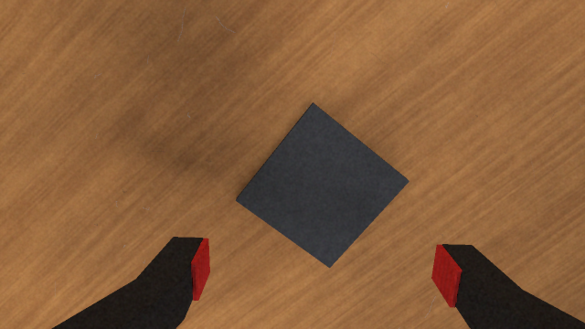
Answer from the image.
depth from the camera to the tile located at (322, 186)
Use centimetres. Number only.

16.9

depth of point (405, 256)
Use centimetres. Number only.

18.4

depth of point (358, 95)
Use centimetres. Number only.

16.2

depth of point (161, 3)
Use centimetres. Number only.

15.1

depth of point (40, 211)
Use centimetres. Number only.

17.5

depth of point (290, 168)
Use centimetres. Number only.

16.7

